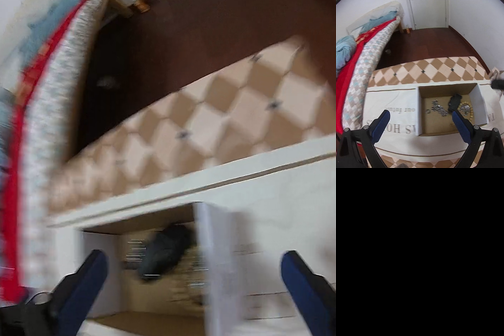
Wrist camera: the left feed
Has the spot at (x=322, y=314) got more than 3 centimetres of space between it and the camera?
yes
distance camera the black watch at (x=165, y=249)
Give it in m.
0.202
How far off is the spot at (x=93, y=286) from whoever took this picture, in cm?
9.2
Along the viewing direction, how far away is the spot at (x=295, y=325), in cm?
14.3
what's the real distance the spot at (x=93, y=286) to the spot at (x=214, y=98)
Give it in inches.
10.0
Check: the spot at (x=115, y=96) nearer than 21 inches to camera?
no
